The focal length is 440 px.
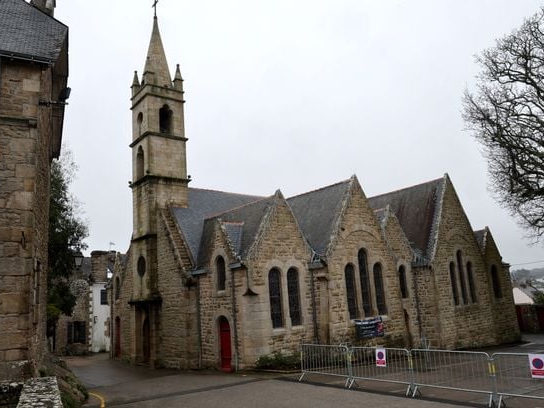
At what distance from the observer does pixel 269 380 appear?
14.3 m

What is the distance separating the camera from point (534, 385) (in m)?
11.2

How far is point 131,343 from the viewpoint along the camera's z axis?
2296 cm

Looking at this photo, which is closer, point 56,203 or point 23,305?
point 23,305

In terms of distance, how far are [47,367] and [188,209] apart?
1150cm

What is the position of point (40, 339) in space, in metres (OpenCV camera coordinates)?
(-6.26, 3.66, 11.73)

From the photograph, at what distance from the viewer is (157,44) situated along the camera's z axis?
2505cm

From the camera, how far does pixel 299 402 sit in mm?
10880

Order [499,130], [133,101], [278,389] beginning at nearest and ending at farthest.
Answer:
[278,389] → [499,130] → [133,101]

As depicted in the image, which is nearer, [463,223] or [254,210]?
[254,210]

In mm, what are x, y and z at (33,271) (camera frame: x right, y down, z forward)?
(-5420, 1534, 9858)

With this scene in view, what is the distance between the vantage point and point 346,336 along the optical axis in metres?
18.2

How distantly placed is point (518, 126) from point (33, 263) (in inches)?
799

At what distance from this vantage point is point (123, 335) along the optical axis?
2565 cm

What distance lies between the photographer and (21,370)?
8.62 m

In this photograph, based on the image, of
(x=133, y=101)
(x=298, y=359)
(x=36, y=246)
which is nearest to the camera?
(x=36, y=246)

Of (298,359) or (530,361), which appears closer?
(530,361)

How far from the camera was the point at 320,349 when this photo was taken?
53.1 ft

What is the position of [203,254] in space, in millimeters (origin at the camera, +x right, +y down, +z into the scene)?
(-3100, 2283, 19803)

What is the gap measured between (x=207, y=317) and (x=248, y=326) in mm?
2576

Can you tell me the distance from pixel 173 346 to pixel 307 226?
8282mm

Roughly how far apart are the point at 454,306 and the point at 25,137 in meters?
20.7

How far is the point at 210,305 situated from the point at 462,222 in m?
15.1
